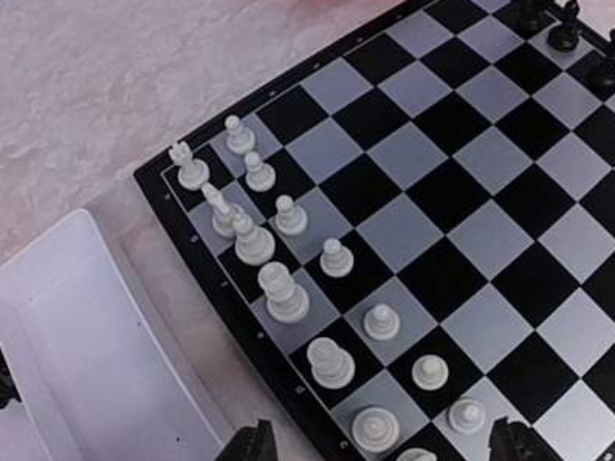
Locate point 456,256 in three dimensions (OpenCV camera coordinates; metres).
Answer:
(0.070, 0.013, 0.254)

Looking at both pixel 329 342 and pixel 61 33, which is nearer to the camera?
pixel 329 342

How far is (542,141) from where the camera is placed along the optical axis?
0.892ft

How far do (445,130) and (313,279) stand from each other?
0.351ft

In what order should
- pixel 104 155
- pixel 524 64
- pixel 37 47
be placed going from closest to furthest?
1. pixel 524 64
2. pixel 104 155
3. pixel 37 47

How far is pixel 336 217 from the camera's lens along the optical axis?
273 mm

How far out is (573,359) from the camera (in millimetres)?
224

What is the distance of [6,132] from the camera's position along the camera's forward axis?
0.361 metres

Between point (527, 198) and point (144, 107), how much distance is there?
0.244m

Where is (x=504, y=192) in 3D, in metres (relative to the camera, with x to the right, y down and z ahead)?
(0.099, -0.018, 0.263)

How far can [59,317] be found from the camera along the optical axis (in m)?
0.290

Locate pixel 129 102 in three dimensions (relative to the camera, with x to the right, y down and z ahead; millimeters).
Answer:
(-122, -84, 351)

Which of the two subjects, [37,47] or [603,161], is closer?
[603,161]

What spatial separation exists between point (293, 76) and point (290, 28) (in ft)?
0.201

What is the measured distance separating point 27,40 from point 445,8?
1.111 feet

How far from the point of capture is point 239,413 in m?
0.256

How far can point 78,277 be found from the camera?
0.299 metres

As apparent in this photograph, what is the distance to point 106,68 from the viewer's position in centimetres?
37.0

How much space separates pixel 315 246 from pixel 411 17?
165mm

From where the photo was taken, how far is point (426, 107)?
11.51 inches

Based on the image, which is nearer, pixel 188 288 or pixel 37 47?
pixel 188 288

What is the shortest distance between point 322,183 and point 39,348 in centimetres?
18.6

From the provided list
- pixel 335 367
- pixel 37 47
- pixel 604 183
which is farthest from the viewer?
pixel 37 47
